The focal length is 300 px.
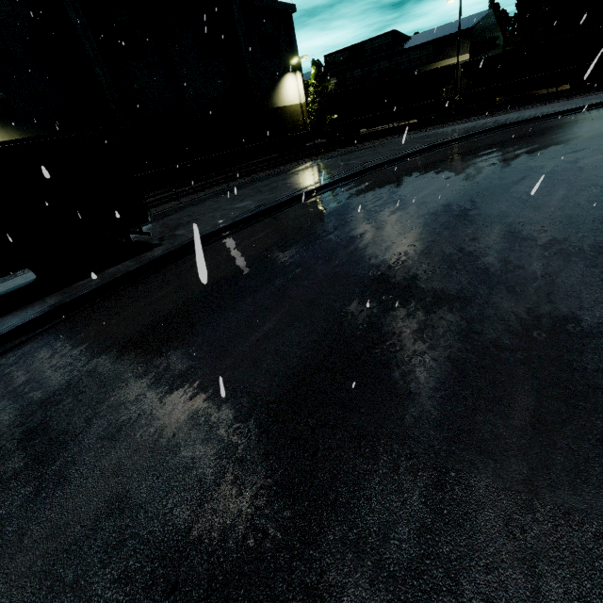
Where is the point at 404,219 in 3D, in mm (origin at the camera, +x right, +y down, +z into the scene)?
(2981, -2382, 8711)

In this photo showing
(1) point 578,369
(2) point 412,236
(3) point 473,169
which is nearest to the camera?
(1) point 578,369

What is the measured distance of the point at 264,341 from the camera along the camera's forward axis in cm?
505

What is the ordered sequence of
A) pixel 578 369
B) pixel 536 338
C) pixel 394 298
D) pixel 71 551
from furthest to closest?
pixel 394 298
pixel 536 338
pixel 578 369
pixel 71 551

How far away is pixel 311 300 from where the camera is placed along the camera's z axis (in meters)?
5.89

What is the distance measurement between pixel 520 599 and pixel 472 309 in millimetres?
3463

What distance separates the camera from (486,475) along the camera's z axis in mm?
2691

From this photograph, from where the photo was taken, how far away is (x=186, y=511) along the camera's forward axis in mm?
2945

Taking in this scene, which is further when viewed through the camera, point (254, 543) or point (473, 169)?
point (473, 169)

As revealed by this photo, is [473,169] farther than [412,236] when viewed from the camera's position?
Yes

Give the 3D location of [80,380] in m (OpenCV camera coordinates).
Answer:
(-3.78, 1.34, 5.15)

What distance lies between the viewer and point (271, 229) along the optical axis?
10500 millimetres

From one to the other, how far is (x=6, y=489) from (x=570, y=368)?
6731 mm

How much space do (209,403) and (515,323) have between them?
14.4ft

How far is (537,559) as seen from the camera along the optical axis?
2168mm

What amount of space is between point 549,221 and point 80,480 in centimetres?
949

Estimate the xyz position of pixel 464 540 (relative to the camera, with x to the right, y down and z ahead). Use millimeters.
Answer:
(1268, 1852, 2338)

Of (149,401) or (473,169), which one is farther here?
(473,169)

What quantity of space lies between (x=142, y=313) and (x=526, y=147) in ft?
54.8

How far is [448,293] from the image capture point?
5.16 m

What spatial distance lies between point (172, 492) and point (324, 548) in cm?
167

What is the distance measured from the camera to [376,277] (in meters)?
6.14

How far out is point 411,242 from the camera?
7.24 m
